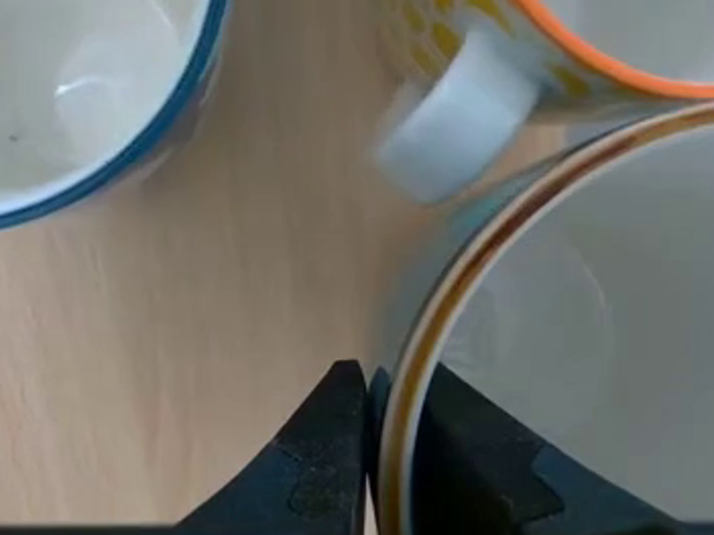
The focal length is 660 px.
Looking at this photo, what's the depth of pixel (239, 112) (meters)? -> 0.340 m
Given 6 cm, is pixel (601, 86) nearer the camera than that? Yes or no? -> no
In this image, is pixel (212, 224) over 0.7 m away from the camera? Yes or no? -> no
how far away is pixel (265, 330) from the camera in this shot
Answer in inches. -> 13.9 in
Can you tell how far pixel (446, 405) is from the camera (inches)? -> 3.4 in
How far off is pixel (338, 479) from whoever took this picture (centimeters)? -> 6.6 cm
